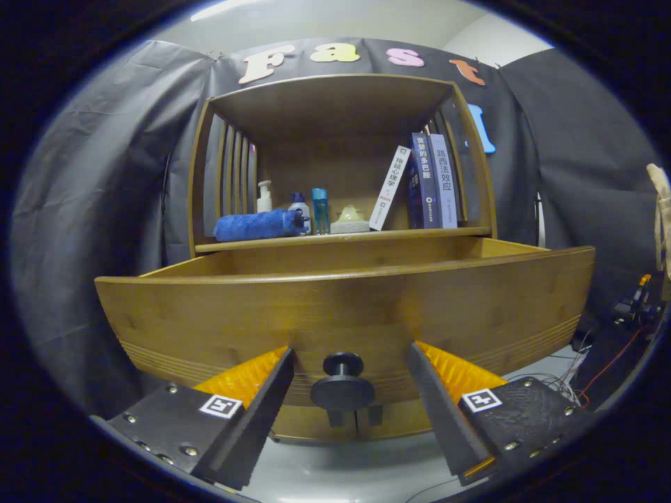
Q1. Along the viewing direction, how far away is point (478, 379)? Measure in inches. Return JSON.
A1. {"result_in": 3}

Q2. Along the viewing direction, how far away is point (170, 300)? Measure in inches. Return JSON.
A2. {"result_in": 6}

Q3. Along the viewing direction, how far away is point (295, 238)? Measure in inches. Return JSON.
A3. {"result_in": 14}

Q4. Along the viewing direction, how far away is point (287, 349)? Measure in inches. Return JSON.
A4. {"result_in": 5}

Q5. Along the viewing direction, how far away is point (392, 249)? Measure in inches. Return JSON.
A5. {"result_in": 17}

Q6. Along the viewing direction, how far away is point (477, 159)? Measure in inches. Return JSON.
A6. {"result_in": 13}

